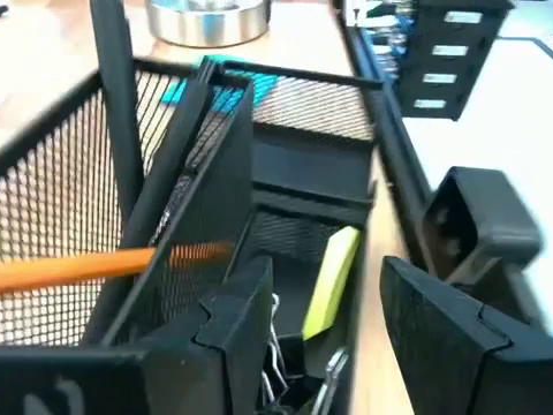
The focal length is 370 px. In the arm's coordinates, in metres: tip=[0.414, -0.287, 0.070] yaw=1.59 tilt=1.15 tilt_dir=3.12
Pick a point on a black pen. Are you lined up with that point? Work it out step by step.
Black pen: at (111, 104)
Where the gripper would land if it went straight down: (294, 374)
Gap right in the image ≈ -0.072 m
Gap up in the image ≈ 0.050 m
Image right, in the arm's axes = (cos(yaw), sin(yaw)) = (cos(1.59), sin(1.59)) = (-0.019, 1.000)
Image up, in the arm's axes = (-sin(yaw), cos(yaw)) = (-1.000, -0.019)
Move = gap right × image right + gap up × image up = -0.072 × (-0.019, 1.000) + 0.050 × (-1.000, -0.019) = (-0.049, -0.073) m
New position = tip + move = (0.414, -0.287) + (-0.049, -0.073) = (0.365, -0.360) m
Length of the move = √((-0.049)² + (-0.073)²) = 0.088 m
Lined up (within 0.02 m)? 0.088 ≥ 0.02, so no
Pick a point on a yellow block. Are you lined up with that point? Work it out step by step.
Yellow block: at (331, 277)
Where the gripper would land if it went straight down: (294, 374)
Gap right in the image ≈ 0.017 m
Gap up in the image ≈ 0.040 m
Image right, in the arm's axes = (cos(yaw), sin(yaw)) = (cos(1.59), sin(1.59)) = (-0.019, 1.000)
Image up, in the arm's axes = (-sin(yaw), cos(yaw)) = (-1.000, -0.019)
Move = gap right × image right + gap up × image up = 0.017 × (-0.019, 1.000) + 0.040 × (-1.000, -0.019) = (-0.040, 0.016) m
New position = tip + move = (0.414, -0.287) + (-0.040, 0.016) = (0.374, -0.271) m
Length of the move = √((-0.040)² + 0.016²) = 0.043 m
Lined up (within 0.02 m)? 0.043 ≥ 0.02, so no
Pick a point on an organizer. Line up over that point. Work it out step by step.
Organizer: at (293, 150)
Where the gripper would land if it went straight down: (294, 374)
Gap right in the image ≈ 0.001 m
Gap up in the image ≈ 0.155 m
Image right, in the arm's axes = (cos(yaw), sin(yaw)) = (cos(1.59), sin(1.59)) = (-0.019, 1.000)
Image up, in the arm's axes = (-sin(yaw), cos(yaw)) = (-1.000, -0.019)
Move = gap right × image right + gap up × image up = 0.001 × (-0.019, 1.000) + 0.155 × (-1.000, -0.019) = (-0.155, -0.002) m
New position = tip + move = (0.414, -0.287) + (-0.155, -0.002) = (0.259, -0.289) m
Length of the move = √((-0.155)² + (-0.002)²) = 0.155 m
Lined up before moving (within 0.02 m)? 0.155 ≥ 0.02, so no
